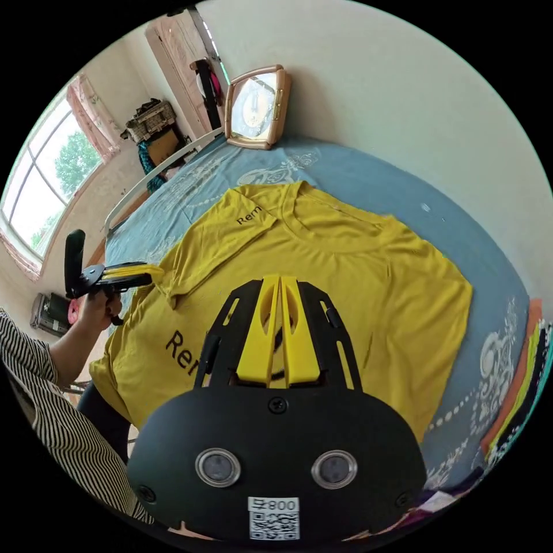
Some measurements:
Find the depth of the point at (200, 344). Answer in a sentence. The z-distance from the camera to the point at (200, 344) is 10.0 in.
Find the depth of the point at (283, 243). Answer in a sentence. The z-distance from the camera to the point at (283, 243) is 12.1 in.
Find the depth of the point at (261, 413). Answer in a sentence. The z-distance from the camera to the point at (261, 413) is 1.6 in.
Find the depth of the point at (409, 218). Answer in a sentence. The z-distance from the camera to the point at (409, 218) is 10.7 in.
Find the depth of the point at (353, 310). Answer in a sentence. The z-distance from the camera to the point at (353, 310) is 8.8 in.
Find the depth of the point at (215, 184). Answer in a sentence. The z-distance from the camera to the point at (215, 184) is 19.0 in.
